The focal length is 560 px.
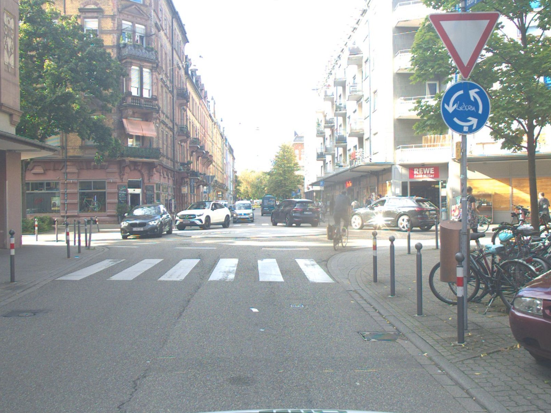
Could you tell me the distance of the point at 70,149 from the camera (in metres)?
39.5

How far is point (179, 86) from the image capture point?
5591 cm

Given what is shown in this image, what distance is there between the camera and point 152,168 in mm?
41425

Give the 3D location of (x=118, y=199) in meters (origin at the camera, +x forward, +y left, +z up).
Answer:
(39.62, 11.21, 0.47)

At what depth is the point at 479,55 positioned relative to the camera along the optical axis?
6.38m

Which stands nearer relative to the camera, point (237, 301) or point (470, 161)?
point (237, 301)

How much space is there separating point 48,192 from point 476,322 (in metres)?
37.9

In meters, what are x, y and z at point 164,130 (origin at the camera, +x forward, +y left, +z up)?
(47.01, 9.45, 6.16)

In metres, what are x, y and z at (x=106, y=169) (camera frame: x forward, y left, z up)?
(39.59, 12.05, 2.51)

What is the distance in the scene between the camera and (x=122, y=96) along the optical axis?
34980mm

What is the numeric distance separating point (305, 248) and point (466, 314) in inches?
429

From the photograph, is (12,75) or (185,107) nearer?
(12,75)

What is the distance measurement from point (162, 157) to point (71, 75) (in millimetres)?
10667

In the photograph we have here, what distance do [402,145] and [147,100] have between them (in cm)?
1843

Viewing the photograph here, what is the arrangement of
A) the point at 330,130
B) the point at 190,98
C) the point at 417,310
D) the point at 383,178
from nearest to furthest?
1. the point at 417,310
2. the point at 383,178
3. the point at 330,130
4. the point at 190,98

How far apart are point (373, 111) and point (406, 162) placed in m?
5.89

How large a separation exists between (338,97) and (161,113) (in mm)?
18726

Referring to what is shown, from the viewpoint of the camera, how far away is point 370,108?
3921 centimetres

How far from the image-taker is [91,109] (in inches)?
1248

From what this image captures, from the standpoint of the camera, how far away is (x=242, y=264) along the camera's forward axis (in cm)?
1346

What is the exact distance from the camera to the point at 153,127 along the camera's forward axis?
4111 cm

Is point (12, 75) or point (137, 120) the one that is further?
point (137, 120)

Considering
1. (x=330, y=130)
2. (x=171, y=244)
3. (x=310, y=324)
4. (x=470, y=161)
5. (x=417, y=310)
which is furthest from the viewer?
(x=330, y=130)
